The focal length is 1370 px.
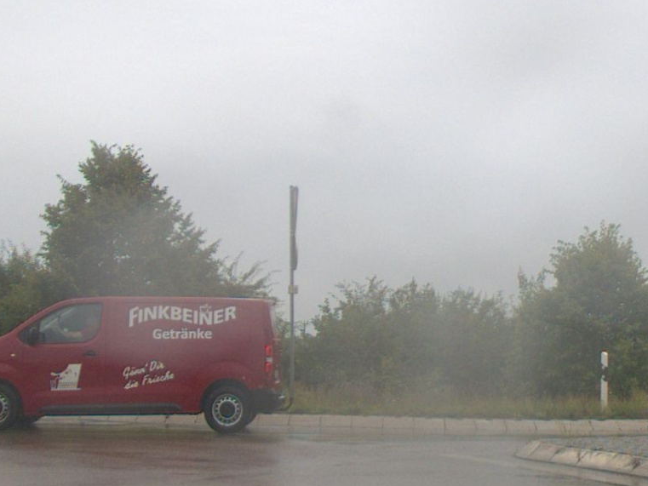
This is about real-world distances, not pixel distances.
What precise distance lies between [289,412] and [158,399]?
1914 millimetres

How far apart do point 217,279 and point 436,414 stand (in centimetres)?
995

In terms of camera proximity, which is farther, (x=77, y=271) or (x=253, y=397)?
(x=77, y=271)

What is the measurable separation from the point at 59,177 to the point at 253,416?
12169 millimetres

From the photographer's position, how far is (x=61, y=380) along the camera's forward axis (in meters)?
20.1

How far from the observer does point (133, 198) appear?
30268 mm

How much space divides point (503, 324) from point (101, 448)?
2042cm

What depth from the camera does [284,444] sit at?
58.6ft

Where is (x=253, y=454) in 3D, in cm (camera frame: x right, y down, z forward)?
(-102, 292, 1998)

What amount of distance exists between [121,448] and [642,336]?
1464cm

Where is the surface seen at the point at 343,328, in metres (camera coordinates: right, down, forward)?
(0.44, 1.85, 31.27)

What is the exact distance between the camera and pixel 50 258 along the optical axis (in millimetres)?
31518

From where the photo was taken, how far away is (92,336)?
20.2 meters

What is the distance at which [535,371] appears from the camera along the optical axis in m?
31.7

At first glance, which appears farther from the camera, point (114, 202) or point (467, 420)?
point (114, 202)

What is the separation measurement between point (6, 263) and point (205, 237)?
7122 millimetres

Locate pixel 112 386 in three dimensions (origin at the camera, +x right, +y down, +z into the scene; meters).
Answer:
(-3.02, 1.98, 20.05)

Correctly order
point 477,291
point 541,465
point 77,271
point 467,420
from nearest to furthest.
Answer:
point 541,465 < point 467,420 < point 77,271 < point 477,291

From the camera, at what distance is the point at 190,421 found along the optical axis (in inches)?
891

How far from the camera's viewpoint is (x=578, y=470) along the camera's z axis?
50.4 ft

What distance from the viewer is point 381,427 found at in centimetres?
2221

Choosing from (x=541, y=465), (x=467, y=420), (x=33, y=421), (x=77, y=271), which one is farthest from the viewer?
(x=77, y=271)
